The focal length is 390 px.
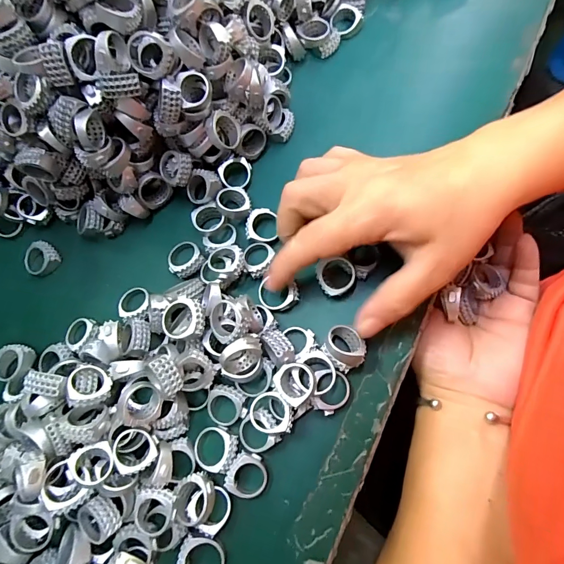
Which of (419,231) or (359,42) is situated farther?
(359,42)

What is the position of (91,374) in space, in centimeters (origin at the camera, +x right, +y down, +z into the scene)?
(-11.2, 5.4, 22.7)

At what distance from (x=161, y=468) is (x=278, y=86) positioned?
0.25 m

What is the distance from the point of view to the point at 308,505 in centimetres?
21.4

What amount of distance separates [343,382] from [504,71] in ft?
0.81

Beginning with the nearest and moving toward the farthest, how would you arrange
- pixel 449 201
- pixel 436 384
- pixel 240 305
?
1. pixel 449 201
2. pixel 240 305
3. pixel 436 384

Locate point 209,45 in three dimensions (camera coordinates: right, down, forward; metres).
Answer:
(-0.047, -0.152, 0.250)

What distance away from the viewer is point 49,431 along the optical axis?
21.2 centimetres

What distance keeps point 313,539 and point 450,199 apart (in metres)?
0.19

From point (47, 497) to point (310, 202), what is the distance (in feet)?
0.69

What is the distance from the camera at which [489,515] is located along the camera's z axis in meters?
0.21

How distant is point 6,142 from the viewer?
242 mm

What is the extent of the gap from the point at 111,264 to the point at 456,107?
268mm

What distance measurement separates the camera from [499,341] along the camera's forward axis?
24.0 cm

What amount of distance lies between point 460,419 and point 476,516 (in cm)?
5.0

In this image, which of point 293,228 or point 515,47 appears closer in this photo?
point 293,228

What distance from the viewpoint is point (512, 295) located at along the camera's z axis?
0.838 ft

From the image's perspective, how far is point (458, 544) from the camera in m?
0.20

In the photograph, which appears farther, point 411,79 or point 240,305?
point 411,79

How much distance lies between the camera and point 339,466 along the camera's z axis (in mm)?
218

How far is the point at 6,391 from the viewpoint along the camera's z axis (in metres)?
0.25

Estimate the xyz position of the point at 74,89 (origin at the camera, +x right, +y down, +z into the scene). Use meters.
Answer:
(-0.122, -0.113, 0.227)

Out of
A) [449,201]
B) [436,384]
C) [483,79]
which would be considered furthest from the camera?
[483,79]
